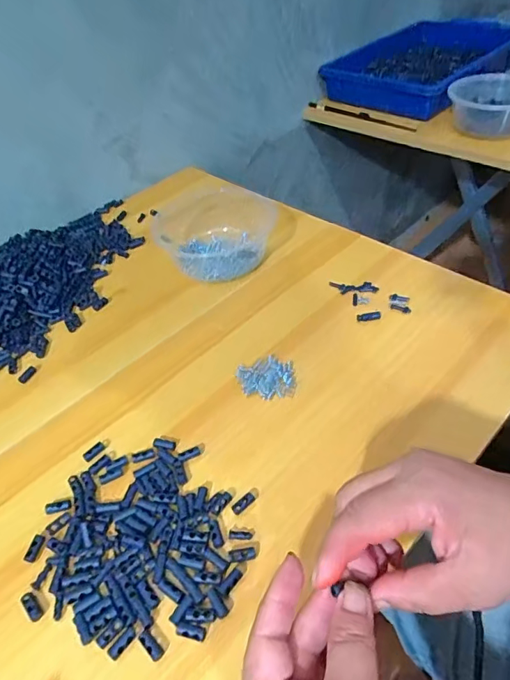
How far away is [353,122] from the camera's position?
774 millimetres

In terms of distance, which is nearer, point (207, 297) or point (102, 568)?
point (102, 568)

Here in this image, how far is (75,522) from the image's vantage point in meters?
0.342

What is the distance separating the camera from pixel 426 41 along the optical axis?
91.8cm

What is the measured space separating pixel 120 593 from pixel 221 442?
0.428 feet

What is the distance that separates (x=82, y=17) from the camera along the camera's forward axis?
21.32 inches

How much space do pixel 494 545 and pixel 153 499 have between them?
0.231 m

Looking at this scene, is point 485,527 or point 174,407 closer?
point 485,527

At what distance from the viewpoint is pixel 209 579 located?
30.8 cm

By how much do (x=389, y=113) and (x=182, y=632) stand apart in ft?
2.542

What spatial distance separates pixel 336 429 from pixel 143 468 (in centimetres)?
16.0

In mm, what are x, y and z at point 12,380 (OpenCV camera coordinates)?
(-232, 39, 448)

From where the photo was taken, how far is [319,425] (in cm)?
39.3

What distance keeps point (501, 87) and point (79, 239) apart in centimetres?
66.5

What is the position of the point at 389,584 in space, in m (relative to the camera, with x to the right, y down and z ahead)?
(0.069, 0.126, 0.240)

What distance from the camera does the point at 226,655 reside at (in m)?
0.279

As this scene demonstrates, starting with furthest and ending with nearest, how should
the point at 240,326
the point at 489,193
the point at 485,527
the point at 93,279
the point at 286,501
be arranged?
the point at 489,193, the point at 93,279, the point at 240,326, the point at 286,501, the point at 485,527

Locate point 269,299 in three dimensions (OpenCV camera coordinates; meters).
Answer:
(0.015, -0.043, 0.504)

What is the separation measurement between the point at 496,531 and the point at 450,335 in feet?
0.852

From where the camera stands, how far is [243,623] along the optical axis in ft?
0.957

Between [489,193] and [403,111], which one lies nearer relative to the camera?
[403,111]

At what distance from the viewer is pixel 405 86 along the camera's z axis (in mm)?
727

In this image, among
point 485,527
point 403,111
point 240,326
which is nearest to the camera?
point 485,527
